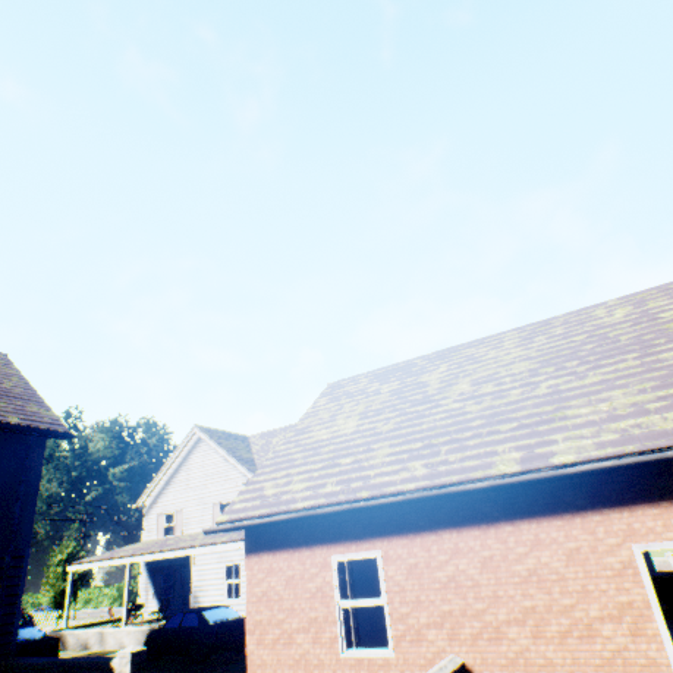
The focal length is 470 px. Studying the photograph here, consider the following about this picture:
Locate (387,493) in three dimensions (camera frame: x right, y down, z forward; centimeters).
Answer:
(92, 281, 834)

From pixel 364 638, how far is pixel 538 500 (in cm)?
760

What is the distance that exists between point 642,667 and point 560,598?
1.13 metres

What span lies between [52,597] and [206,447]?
20.9 m

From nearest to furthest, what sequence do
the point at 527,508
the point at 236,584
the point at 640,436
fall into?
the point at 640,436 < the point at 527,508 < the point at 236,584

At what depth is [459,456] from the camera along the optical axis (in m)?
8.42

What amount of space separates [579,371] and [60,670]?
13790mm

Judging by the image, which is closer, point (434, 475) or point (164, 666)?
point (434, 475)

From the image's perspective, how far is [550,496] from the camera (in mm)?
7228

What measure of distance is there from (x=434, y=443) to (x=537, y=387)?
2.46 meters

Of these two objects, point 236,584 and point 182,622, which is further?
point 236,584

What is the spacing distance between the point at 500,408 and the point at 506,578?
10.7ft

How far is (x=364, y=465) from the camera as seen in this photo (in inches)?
379

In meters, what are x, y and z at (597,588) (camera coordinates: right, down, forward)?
(3.68, 3.57, 6.58)

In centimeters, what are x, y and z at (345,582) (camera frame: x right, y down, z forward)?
(25, 652, 1241)

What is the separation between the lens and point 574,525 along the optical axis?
695 centimetres

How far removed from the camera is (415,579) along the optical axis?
7.88 m

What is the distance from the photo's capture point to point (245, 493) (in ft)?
35.4

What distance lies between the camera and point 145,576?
30928 millimetres

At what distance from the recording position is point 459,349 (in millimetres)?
13834

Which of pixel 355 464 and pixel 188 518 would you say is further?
pixel 188 518

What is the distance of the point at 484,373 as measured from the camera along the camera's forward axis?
11.4 m

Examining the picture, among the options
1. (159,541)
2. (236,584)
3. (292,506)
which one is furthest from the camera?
(159,541)
